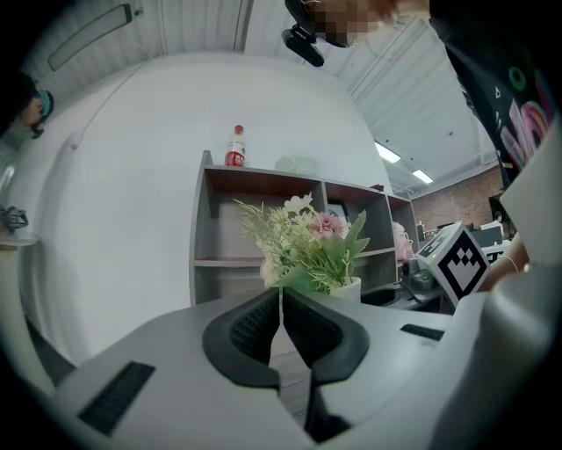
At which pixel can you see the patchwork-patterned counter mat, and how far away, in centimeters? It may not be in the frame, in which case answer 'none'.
none
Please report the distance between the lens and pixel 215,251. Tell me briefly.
Around 37.2 centimetres.
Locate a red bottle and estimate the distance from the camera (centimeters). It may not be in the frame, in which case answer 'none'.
234,146, 39.7 centimetres
